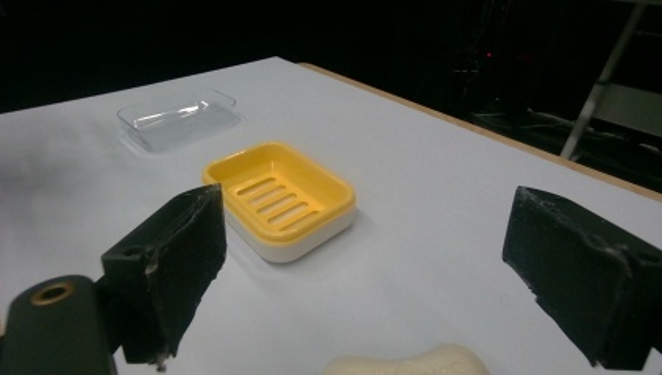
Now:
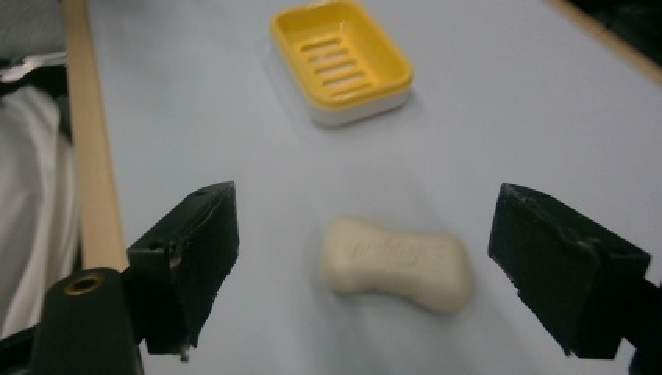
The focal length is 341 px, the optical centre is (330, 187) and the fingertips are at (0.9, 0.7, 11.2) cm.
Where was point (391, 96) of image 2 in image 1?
[339, 217]
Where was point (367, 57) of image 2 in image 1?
[305, 188]
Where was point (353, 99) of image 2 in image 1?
[303, 228]
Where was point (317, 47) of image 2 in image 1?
[253, 188]
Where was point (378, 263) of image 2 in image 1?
out of view
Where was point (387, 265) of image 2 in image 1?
out of view
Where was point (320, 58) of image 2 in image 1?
[259, 198]
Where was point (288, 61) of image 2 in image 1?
[227, 207]
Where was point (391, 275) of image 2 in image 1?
out of view
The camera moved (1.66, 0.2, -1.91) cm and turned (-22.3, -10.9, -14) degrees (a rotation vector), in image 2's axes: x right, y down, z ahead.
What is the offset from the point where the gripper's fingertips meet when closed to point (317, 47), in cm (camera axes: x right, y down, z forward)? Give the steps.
In image 1: (253, 188)
Lens distortion: small
Corrected for the turn = (253, 188) rotated by (22.3, 10.9, 14) degrees = (335, 39)
Shift in x = 335 - 317 = 18 px
Pixels from centre = 335 - 330 = 5 px
Depth = (focal length × move right - pixels from centre × move ahead) / shift = (341 × 1.66 - 5 × (-1.91)) / 18 = (566.06 - (-9.55)) / 18 = 575.61 / 18 = 32.0 cm
Right of the camera = (x - centre x) × depth / focal length = (317 - 330) × 32.0 / 341 = -1.2 cm
Down from the camera = (y - centre y) × depth / focal length = (47 - 187) × 32.0 / 341 = -13.1 cm
Offset = (right, down, depth) - fingertips = (-1.2, -13.1, 32.0) - (0.9, 0.7, 11.2) = (-2.1, -13.8, 20.8) cm
Between the fingers? no
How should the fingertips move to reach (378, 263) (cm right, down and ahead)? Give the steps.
In image 1: out of view, so can't triangulate
Estimated depth ≈ 19.9 cm
Right of the camera = (x - centre x) × depth / focal length = (378 - 330) × 19.9 / 341 = 2.8 cm
Down from the camera = (y - centre y) × depth / focal length = (263 - 187) × 19.9 / 341 = 4.4 cm
Offset = (right, down, depth) - fingertips = (2.8, 4.4, 19.9) - (0.9, 0.7, 11.2) = (1.9, 3.7, 8.7) cm
Between the fingers? no
